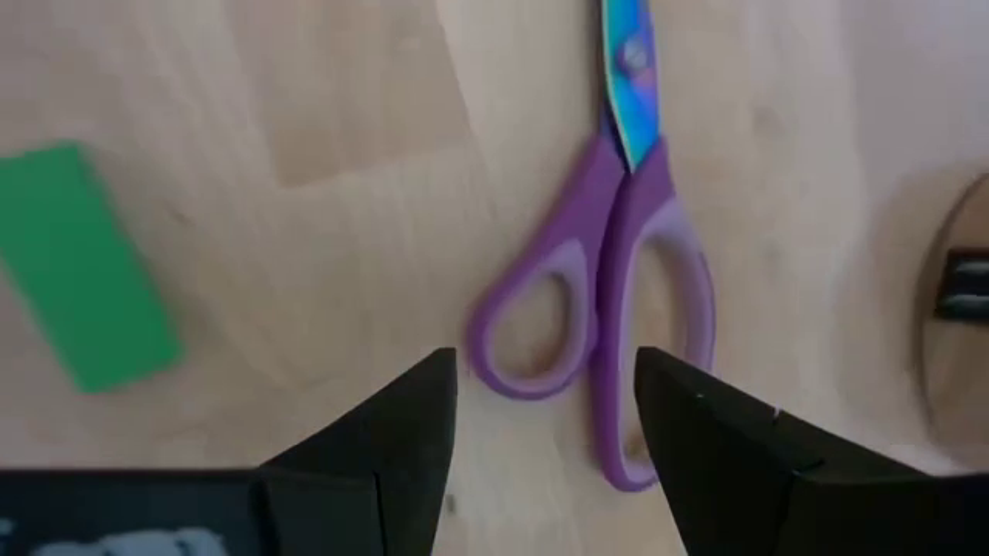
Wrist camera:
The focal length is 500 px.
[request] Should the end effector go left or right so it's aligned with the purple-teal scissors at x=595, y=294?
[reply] right
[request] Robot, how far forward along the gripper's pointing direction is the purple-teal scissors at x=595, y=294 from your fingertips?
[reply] 3.4 cm
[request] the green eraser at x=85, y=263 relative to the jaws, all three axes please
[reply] 9.4 cm left, 2.3 cm up, 0.0 cm back
